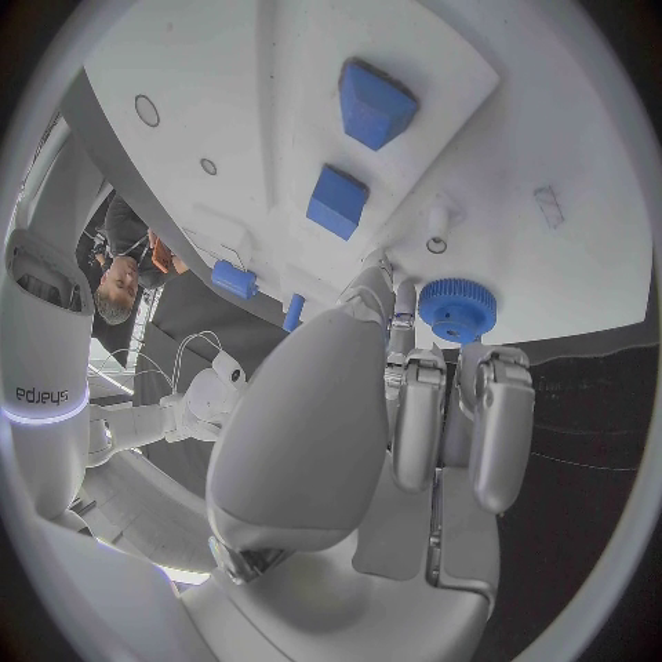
How far back from the lens is point (319, 214)?
a. 43 millimeters
b. 72 millimeters
c. 119 millimeters
d. 26 millimeters
b. 72 millimeters
How much distance lies between point (184, 253) and point (319, 214), point to point?
a. 1022 millimeters
b. 421 millimeters
c. 656 millimeters
b. 421 millimeters
Which is nearest the camera out of point (465, 224) and point (184, 253)?
a. point (184, 253)
b. point (465, 224)
b. point (465, 224)
Is point (484, 302) further back in the scene than point (315, 255)?
a. No
b. Yes
a. No
Report the depth value at point (312, 203).
a. 140 millimeters
b. 69 millimeters
b. 69 millimeters
What is the distance between the camera and point (235, 206)?
a. 420 millimeters
b. 124 millimeters
c. 228 millimeters
b. 124 millimeters
